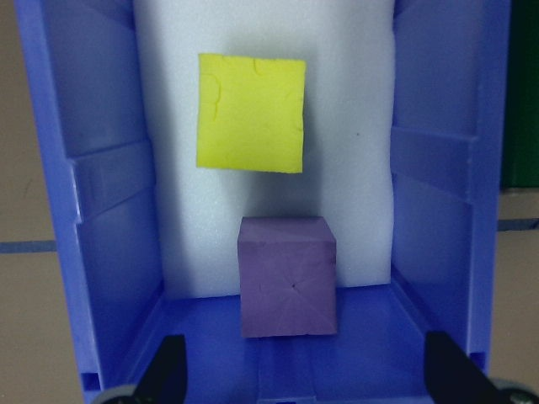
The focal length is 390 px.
Operator: vertically in the picture, does the yellow block at (251, 112) go down or up to reach the purple block at (288, 288)?
Robot: Down
Operator: For a robot that picked up the yellow block at (251, 112), which way would it carry it to reach the white foam liner, left or right in the frame?
Robot: Right
Operator: Is the purple block at (288, 288) narrow enough to fit in a gripper that opens to 10 centimeters?
Robot: Yes
Operator: Quick one: the yellow block at (251, 112) wider than 2.7 centimeters?
Robot: Yes
Operator: The white foam liner is the goal: which vertical direction on screen gets the purple block at (288, 288) there?
Robot: Up
